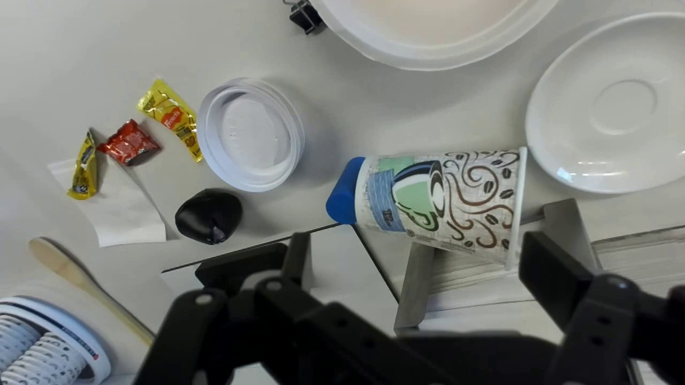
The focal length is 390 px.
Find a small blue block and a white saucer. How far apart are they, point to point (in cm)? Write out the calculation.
Small blue block: at (344, 193), depth ≈ 29.5 cm
White saucer: at (583, 101), depth ≈ 27.4 cm
Offset in the image plane ≈ 17.9 cm
Depth offset = 29.5 - 27.4 = 2.1 cm
Total distance = √(offset in the image plane² + depth offset²) = √(17.9² + 2.1²) = 18.0 cm
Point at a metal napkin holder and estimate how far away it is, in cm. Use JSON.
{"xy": [417, 289], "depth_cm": 31.1}
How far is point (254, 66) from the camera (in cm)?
32.4
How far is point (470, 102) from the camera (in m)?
0.297
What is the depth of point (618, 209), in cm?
31.7
